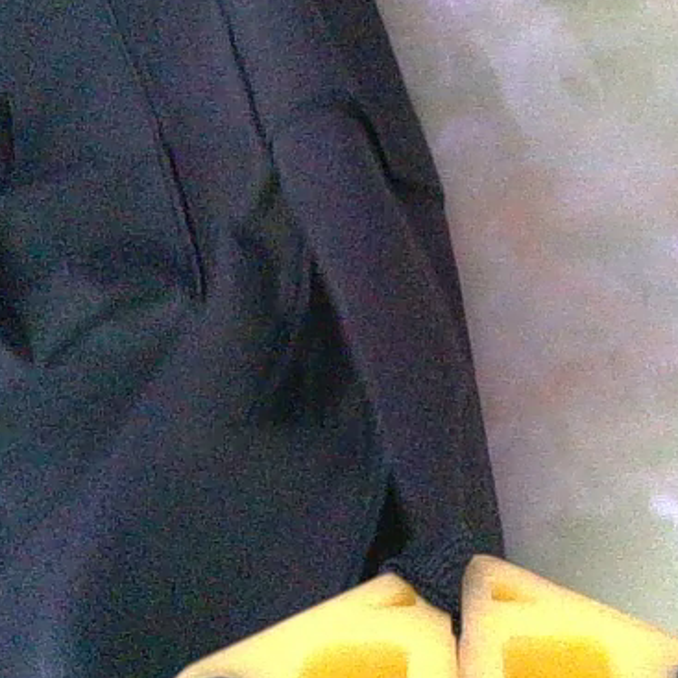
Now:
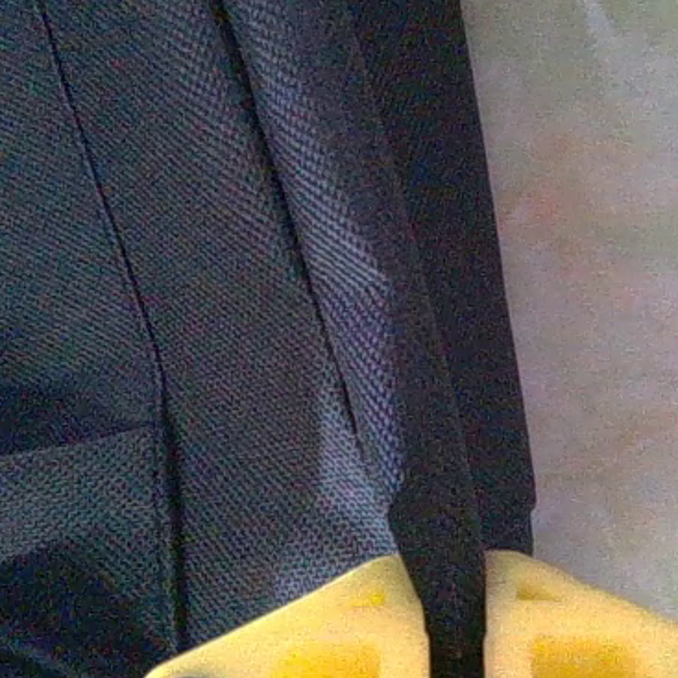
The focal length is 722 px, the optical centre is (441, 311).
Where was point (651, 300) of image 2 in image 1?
[580, 281]
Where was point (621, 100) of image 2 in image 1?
[563, 146]
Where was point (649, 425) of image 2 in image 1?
[578, 368]
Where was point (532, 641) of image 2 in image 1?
on the gripper
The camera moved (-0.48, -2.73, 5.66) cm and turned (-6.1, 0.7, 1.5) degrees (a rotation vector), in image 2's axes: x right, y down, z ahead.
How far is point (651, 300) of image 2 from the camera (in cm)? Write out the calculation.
Same point in image 1: (580, 281)
Lens distortion: small
Corrected for the turn = (580, 281) rotated by (6.1, -0.7, -1.5) degrees = (570, 200)
Disparity in y = 200 - 300 = -100 px
Pixels from centre = 200 - 311 = -111 px
Depth = (focal length * move down - pixels from centre * move ahead) / disparity = (722 * (-2.73) - (-111) * 5.66) / (-100) = (-1971.06 - (-628.26)) / (-100) = -1342.8 / (-100) = 13.4 cm
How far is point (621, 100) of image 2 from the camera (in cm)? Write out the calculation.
Same point in image 1: (563, 146)
Lens distortion: small
Corrected for the turn = (563, 146) rotated by (6.1, -0.7, -1.5) degrees = (552, 60)
Disparity in x = 552 - 621 = -69 px
Pixels from centre = 552 - 441 = 111 px
Depth = (focal length * move right - pixels from centre * move ahead) / disparity = (722 * (-0.48) - 111 * 5.66) / (-69) = (-346.56 - 628.26) / (-69) = -974.82 / (-69) = 14.1 cm
